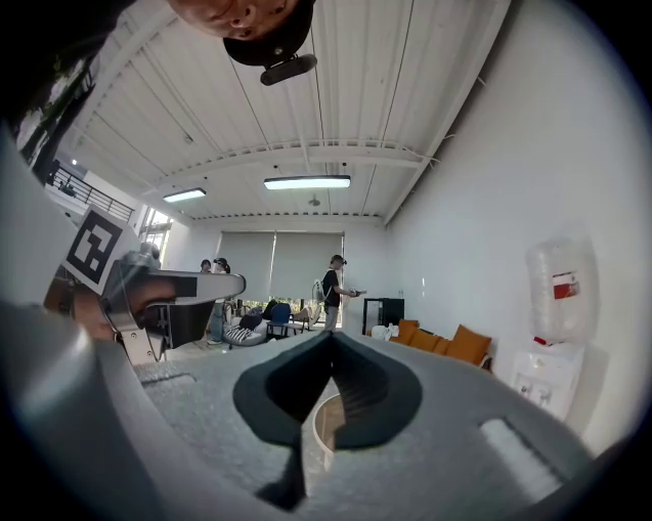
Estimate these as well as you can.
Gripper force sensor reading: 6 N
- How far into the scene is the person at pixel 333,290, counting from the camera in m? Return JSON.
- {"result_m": 2.67}
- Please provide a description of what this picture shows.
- A wide-angle view past dark gripper fingers shows a bright room with a white ceiling, several people in the background, orange-brown cushioned furniture, and a water dispenser by the right wall.
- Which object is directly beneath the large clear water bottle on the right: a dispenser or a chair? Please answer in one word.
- Dispenser
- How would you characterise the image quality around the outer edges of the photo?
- The outer edges are dark and distorted by the wide-angle lens.
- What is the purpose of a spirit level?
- A spirit level is used to check whether a surface is horizontal or vertical.
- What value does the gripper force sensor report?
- 6 N
